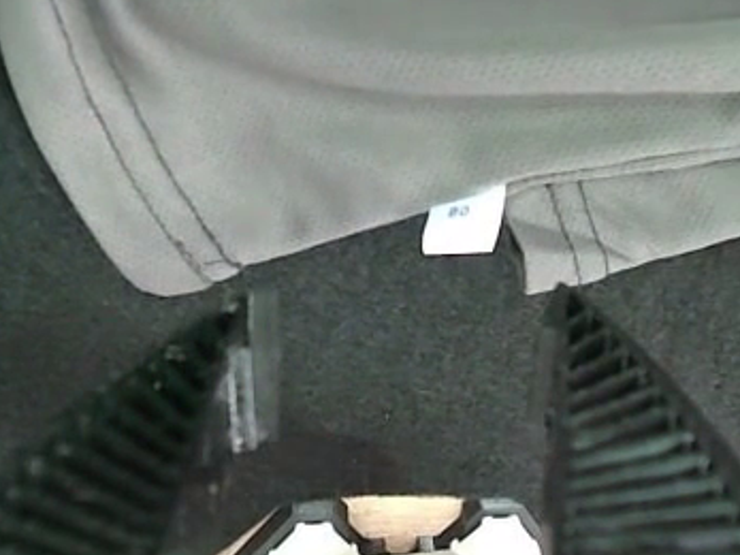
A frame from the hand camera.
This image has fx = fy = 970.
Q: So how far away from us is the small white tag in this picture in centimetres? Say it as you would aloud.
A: nineteen centimetres
